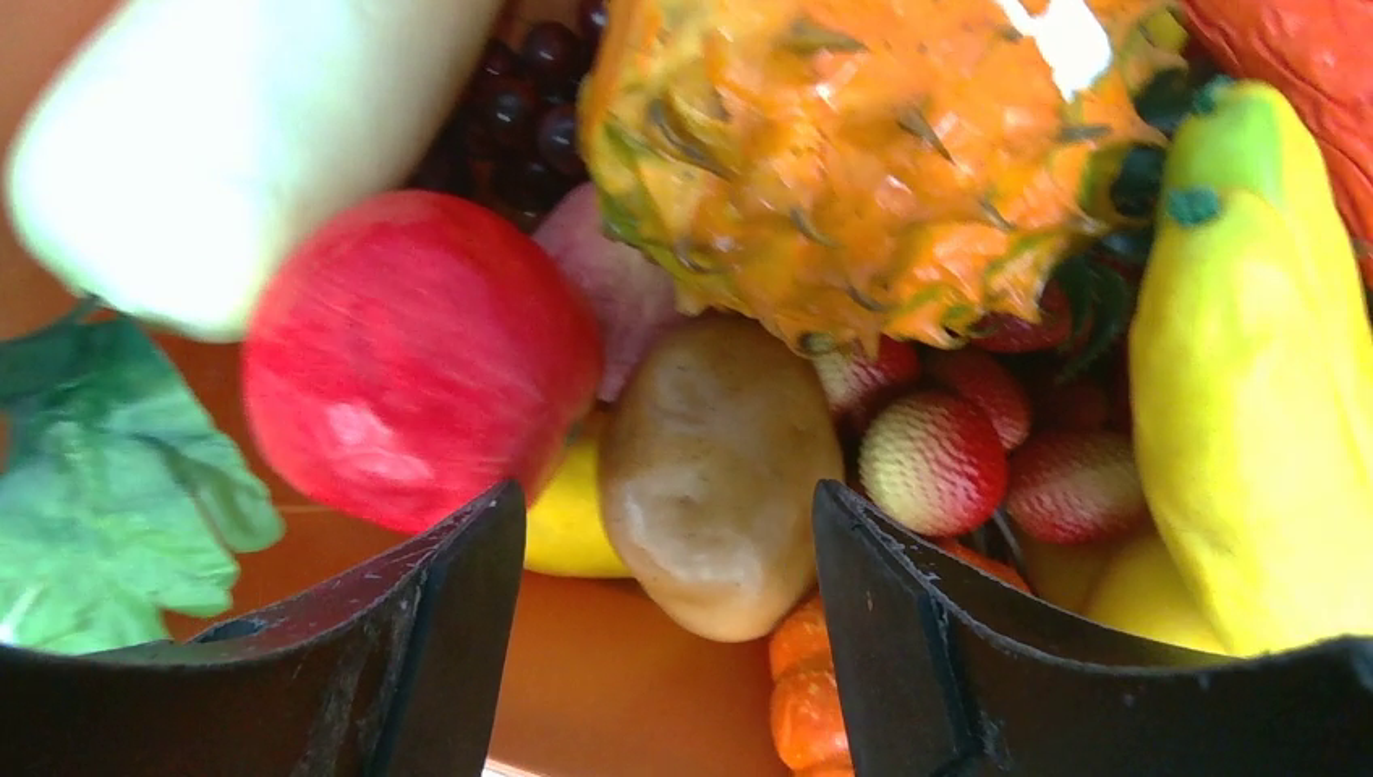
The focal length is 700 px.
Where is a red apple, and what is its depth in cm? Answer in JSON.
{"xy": [421, 347], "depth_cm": 13.7}
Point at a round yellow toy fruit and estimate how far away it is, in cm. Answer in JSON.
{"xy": [569, 551], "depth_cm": 21.2}
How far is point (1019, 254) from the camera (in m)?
0.125
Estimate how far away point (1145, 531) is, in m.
0.194
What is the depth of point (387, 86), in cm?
17.1
